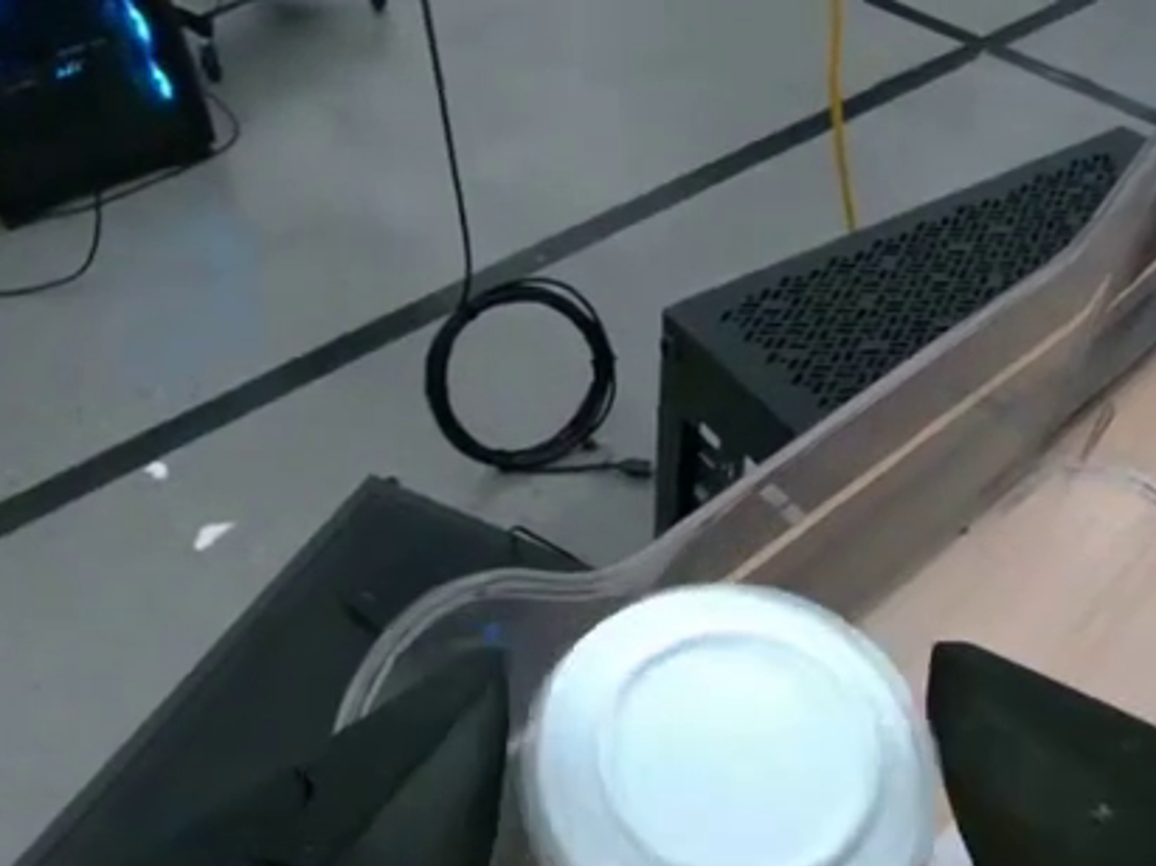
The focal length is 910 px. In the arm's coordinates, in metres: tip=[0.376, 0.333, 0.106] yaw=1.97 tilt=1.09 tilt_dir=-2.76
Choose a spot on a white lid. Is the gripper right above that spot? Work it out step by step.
White lid: at (729, 743)
Where the gripper would land: (710, 673)
Error right in the picture ≈ 0.000 m
Error up in the picture ≈ -0.013 m
Picture right, in the arm's axes = (cos(yaw), sin(yaw)) = (cos(1.97), sin(1.97)) = (-0.389, 0.921)
Picture up, in the arm's axes = (-sin(yaw), cos(yaw)) = (-0.921, -0.389)
Move = error right × picture right + error up × picture up = 0.000 × (-0.389, 0.921) + (-0.013) × (-0.921, -0.389) = (0.012, 0.005) m
Target = tip + move = (0.376, 0.333) + (0.012, 0.005) = (0.388, 0.338) m
Length of the move = √(0.012² + 0.005²) = 0.013 m
Lined up (within 0.02 m)? 0.013 < 0.02, so yes
